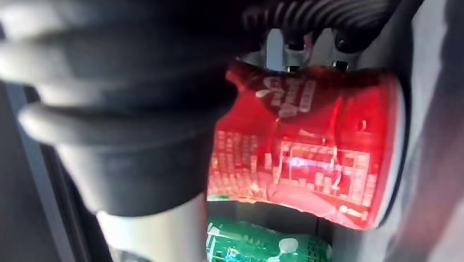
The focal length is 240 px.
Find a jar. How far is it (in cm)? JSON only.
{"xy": [321, 149], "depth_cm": 8.3}
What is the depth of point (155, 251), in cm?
6.7
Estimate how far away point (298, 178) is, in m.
0.087
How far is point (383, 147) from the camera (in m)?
0.076
